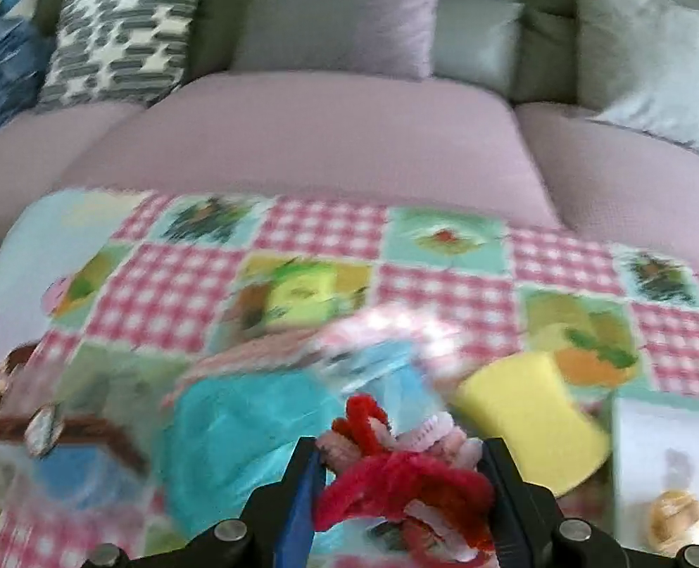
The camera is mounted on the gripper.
<question>Work out which of point 526,186 and point 487,273 is closer to the camera.</question>
<answer>point 487,273</answer>
<question>depth check: point 379,428 vs point 658,153, which is farther</question>
<answer>point 658,153</answer>
<question>distance from point 417,80 to point 379,428? In cm, please.</question>
<answer>83.2</answer>
<question>Roughly how far is point 526,186 from point 487,273 in the actual scene? In cm, please.</question>
<answer>23.0</answer>
<question>Is point 84,520 nearer the camera than point 417,80 is? Reply YES or NO.</question>
<answer>YES</answer>
